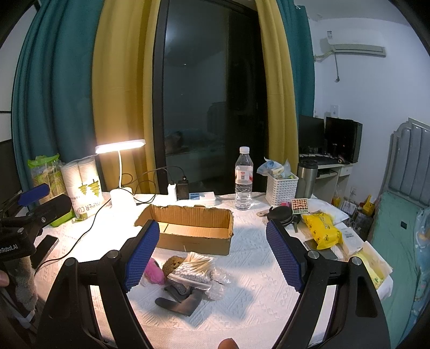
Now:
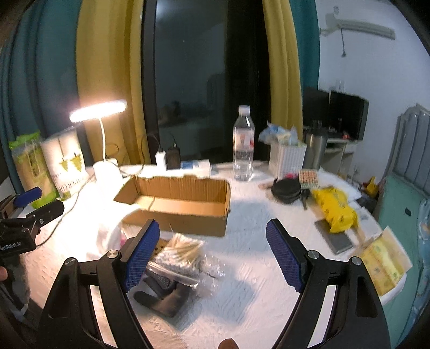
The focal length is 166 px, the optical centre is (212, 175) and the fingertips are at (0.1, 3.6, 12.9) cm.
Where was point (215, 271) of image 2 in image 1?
[222, 279]
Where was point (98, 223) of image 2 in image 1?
[115, 241]
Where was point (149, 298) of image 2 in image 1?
[169, 302]
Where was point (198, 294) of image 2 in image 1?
[210, 296]
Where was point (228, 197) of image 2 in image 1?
[231, 224]
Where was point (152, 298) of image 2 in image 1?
[171, 302]
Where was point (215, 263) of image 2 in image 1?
[222, 273]
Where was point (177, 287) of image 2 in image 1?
[193, 292]
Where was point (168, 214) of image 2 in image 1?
[181, 235]
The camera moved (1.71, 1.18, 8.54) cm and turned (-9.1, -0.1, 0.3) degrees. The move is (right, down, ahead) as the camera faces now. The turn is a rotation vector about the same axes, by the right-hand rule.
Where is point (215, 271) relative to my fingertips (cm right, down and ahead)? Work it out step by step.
Match in image 1: (222, 279)
Lens distortion: too large to triangulate
Depth by eye ≈ 21.8 cm
Right of the camera ≈ 0.4 cm
Down from the camera ≈ 14.3 cm
Offset = (right, down, depth) - fingertips = (0.4, 14.3, 21.8) - (0.1, 3.6, 12.9) = (0.3, 10.7, 8.9) cm
Between the fingers? no
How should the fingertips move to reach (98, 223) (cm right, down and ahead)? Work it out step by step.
Match in image 1: (115, 241)
Lens distortion: too large to triangulate
Depth by eye ≈ 23.5 cm
Right of the camera ≈ -20.2 cm
Down from the camera ≈ 8.5 cm
Offset = (right, down, depth) - fingertips = (-20.2, 8.5, 23.5) - (0.1, 3.6, 12.9) = (-20.3, 4.9, 10.6) cm
Between the fingers? no
